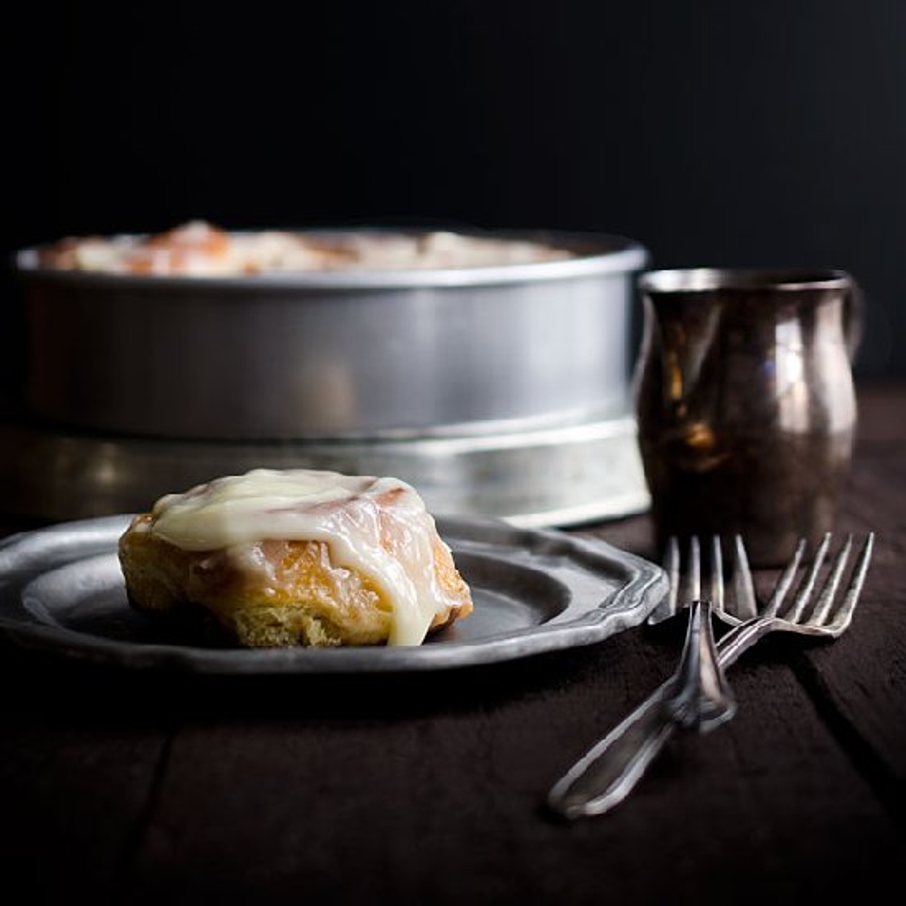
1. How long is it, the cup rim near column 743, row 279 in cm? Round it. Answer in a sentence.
I make the cup rim near column 743, row 279 about 7 cm.
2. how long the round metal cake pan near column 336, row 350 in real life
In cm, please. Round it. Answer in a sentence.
It measures roughly 20 cm.
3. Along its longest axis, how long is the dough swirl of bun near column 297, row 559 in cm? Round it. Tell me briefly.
Estimated 9 cm.
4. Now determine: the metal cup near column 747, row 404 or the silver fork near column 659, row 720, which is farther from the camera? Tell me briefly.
Looks like the metal cup.
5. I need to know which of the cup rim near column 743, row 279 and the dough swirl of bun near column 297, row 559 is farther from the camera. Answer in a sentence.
The cup rim is more distant.
